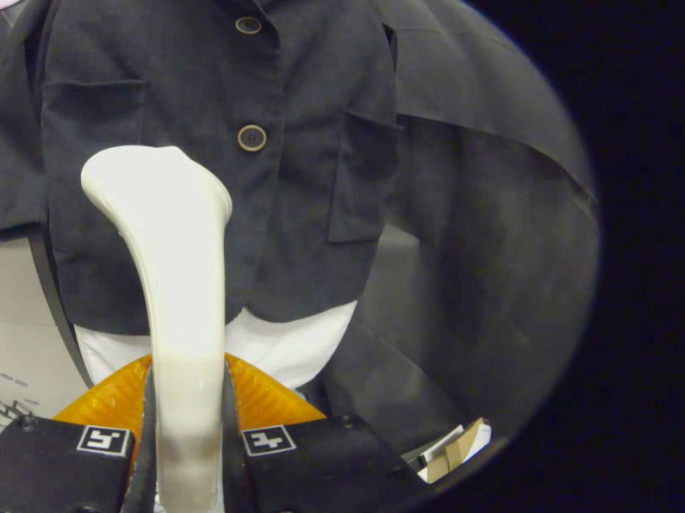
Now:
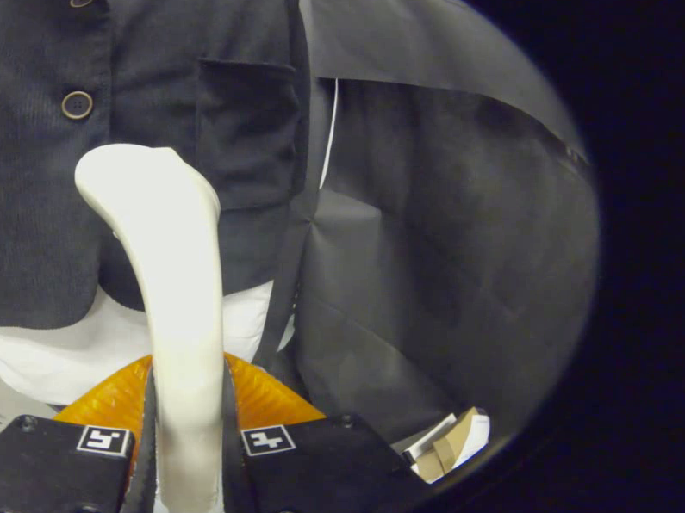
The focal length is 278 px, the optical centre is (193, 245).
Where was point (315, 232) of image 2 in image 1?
hidden
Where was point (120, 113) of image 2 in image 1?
[287, 152]
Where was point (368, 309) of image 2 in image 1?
[398, 329]
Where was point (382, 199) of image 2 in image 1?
[421, 229]
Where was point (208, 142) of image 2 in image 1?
[344, 185]
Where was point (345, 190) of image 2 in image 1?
[390, 218]
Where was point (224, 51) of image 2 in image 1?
[357, 107]
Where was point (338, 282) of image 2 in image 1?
[374, 303]
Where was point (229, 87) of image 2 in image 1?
[361, 141]
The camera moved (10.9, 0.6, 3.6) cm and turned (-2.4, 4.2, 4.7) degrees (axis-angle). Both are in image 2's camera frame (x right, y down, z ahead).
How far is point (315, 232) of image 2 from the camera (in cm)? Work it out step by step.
Match in image 1: hidden, so can't triangulate
Depth by eye ≈ 84.3 cm
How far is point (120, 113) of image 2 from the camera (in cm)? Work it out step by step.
Match in image 1: (287, 152)
Lens distortion: too large to triangulate
Depth by eye ≈ 18.0 cm
